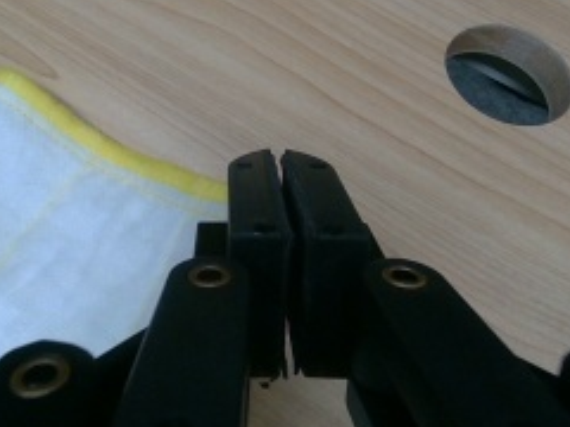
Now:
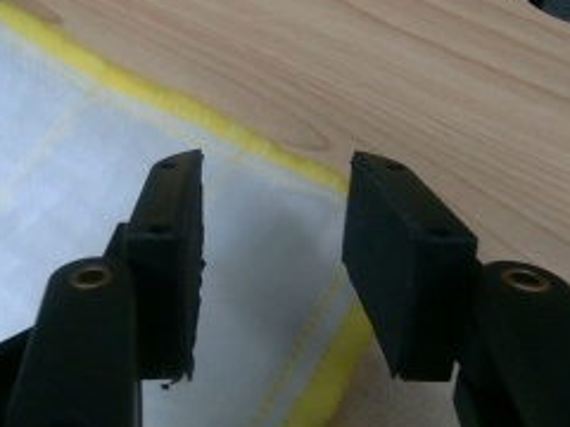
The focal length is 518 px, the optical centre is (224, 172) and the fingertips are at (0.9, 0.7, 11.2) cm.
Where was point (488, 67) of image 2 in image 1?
[422, 152]
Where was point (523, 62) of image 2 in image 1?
[451, 151]
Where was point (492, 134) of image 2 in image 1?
[419, 212]
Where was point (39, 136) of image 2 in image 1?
[40, 200]
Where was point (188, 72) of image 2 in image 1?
[168, 135]
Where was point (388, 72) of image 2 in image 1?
[339, 150]
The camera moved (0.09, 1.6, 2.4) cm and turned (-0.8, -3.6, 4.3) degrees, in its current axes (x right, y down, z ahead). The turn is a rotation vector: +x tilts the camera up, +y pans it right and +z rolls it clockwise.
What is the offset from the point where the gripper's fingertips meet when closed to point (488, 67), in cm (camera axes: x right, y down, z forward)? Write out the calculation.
Same point in image 1: (422, 152)
Lens distortion: small
Without the rotation = (422, 152) rotated by (0.8, 3.6, -4.3) degrees = (458, 128)
Disparity in y = 128 - 67 = 61 px
Pixels from centre = 128 - 172 = -44 px
Depth = (focal length * move down - pixels from centre * move ahead) / disparity = (518 * 1.6 - (-44) * 2.4) / 61 = (828.8 - (-105.6)) / 61 = 934.4 / 61 = 15.3 cm
Right of the camera = (x - centre x) * depth / focal length = (488 - 224) * 15.3 / 518 = 7.8 cm
Down from the camera = (y - centre y) * depth / focal length = (67 - 172) * 15.3 / 518 = -3.1 cm
Offset = (right, down, depth) - fingertips = (7.8, -3.1, 15.3) - (0.9, 0.7, 11.2) = (6.9, -3.8, 4.1) cm
Between the fingers? no
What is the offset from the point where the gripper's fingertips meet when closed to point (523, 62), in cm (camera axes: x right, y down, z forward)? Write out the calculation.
Same point in image 1: (451, 151)
Lens distortion: small
Without the rotation = (451, 151) rotated by (0.8, 3.6, -4.3) degrees = (489, 124)
Disparity in y = 124 - 62 = 62 px
Pixels from centre = 124 - 172 = -48 px
Depth = (focal length * move down - pixels from centre * move ahead) / disparity = (518 * 1.6 - (-48) * 2.4) / 62 = (828.8 - (-115.2)) / 62 = 944 / 62 = 15.2 cm
Right of the camera = (x - centre x) * depth / focal length = (523 - 224) * 15.2 / 518 = 8.8 cm
Down from the camera = (y - centre y) * depth / focal length = (62 - 172) * 15.2 / 518 = -3.2 cm
Offset = (right, down, depth) - fingertips = (8.8, -3.2, 15.2) - (0.9, 0.7, 11.2) = (7.9, -3.9, 4.0) cm
Between the fingers? no
